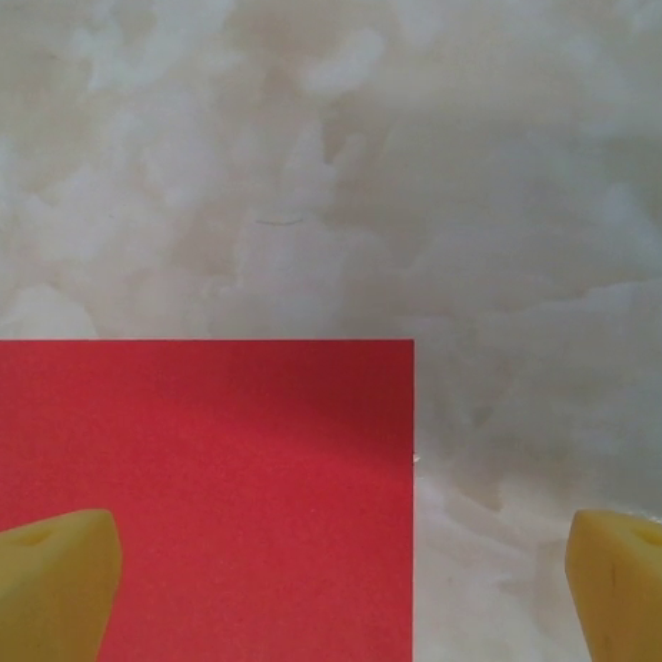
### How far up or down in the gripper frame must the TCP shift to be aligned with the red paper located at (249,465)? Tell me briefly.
Shift 25 millimeters down.

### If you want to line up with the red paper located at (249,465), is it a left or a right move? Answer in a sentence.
To line up with the red paper, the gripper must shift left.

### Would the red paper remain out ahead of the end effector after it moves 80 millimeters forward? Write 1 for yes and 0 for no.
0

